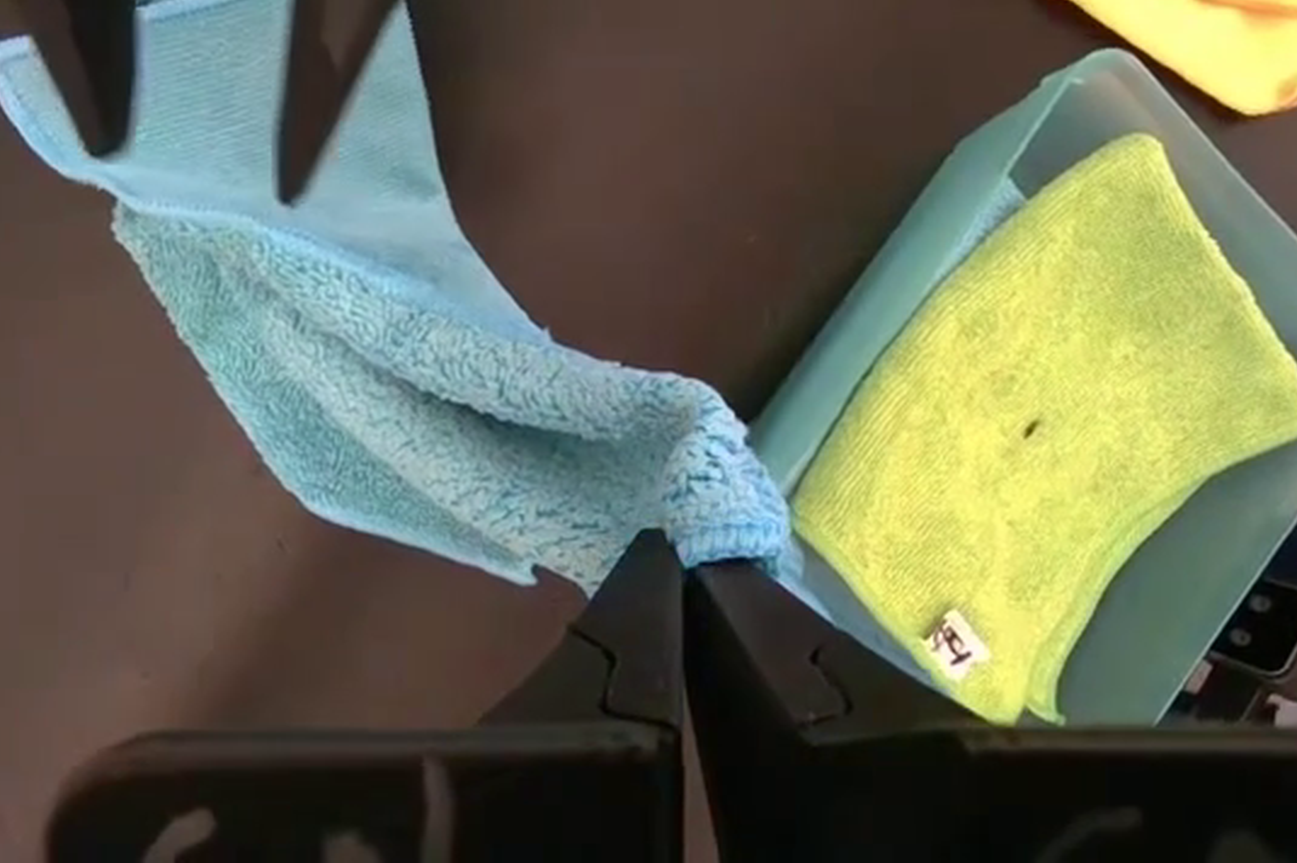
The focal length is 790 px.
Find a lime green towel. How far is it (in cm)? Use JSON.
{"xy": [1082, 379], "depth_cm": 31.2}
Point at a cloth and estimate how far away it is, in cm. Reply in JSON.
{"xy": [1261, 47], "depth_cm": 34.8}
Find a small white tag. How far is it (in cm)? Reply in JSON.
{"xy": [958, 653], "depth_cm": 29.4}
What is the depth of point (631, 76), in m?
0.299
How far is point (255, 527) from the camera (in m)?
0.287
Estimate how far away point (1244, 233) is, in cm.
29.3
